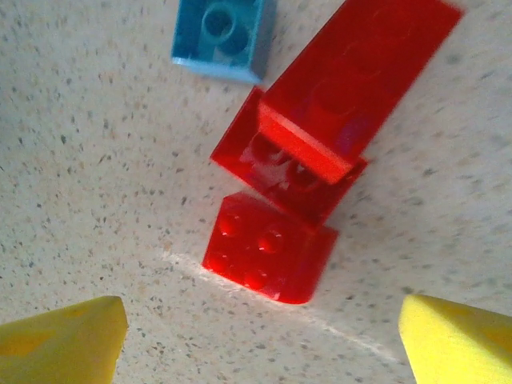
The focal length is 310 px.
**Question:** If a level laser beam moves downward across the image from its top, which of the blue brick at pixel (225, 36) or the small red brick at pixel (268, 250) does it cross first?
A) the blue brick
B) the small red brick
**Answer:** A

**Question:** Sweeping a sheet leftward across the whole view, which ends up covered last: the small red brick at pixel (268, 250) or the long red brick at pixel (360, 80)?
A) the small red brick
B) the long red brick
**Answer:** A

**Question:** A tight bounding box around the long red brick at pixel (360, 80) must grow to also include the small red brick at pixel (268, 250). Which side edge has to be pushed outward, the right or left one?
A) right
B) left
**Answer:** B

